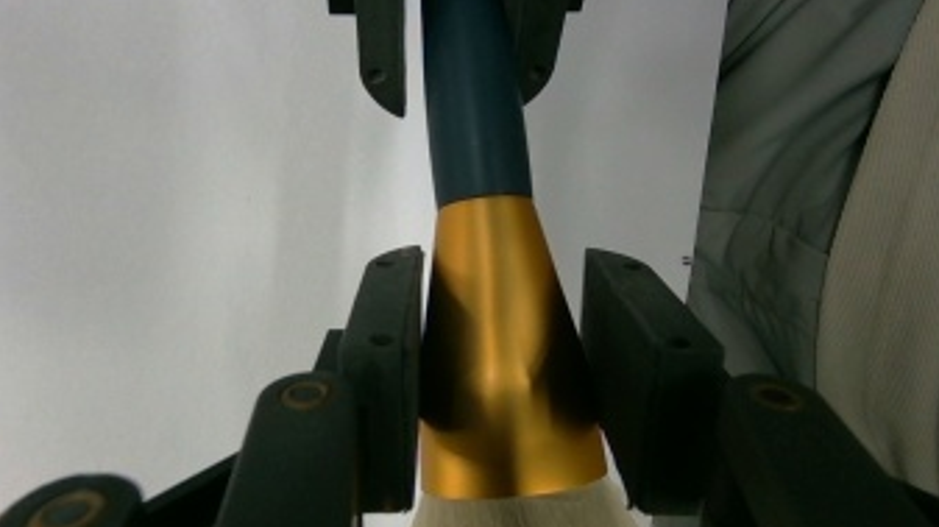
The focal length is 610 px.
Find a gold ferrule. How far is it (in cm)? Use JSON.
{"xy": [508, 430], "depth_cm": 7.7}
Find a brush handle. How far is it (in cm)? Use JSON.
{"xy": [472, 87], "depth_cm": 8.5}
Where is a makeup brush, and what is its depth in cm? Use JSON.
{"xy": [522, 520], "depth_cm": 7.5}
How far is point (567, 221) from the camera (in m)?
0.19
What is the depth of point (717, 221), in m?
0.26
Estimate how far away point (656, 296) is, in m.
0.08
